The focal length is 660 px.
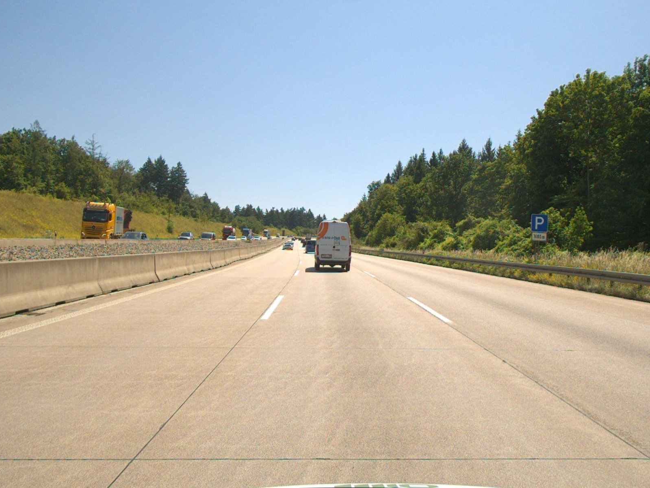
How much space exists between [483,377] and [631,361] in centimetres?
253

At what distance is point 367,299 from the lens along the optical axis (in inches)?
722

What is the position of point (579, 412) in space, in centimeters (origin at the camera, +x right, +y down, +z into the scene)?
(236, 150, 601)

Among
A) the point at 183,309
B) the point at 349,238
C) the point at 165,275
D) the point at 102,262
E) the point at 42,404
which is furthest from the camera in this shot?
the point at 349,238

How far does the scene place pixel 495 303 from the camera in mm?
17402

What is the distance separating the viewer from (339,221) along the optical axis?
3833 cm

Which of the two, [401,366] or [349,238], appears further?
[349,238]

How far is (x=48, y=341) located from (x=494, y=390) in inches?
272

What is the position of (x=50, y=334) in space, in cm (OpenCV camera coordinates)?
(-449, 142, 1096)

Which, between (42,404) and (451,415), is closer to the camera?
(451,415)

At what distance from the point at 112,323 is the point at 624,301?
45.2 feet

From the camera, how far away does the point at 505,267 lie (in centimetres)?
3471

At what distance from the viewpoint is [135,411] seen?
6099 mm

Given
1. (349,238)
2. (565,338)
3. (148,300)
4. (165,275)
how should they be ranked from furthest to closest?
(349,238)
(165,275)
(148,300)
(565,338)

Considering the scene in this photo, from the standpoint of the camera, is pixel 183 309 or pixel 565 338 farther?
pixel 183 309

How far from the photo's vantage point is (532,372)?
7920 mm

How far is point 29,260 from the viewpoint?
17.2m

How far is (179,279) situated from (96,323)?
13.8 meters

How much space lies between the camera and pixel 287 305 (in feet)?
53.3

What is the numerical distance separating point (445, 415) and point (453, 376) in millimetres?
1816

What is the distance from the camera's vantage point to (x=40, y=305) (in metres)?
14.8

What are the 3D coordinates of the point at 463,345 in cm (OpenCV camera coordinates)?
(213, 149, 1005)

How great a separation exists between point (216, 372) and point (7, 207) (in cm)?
7627
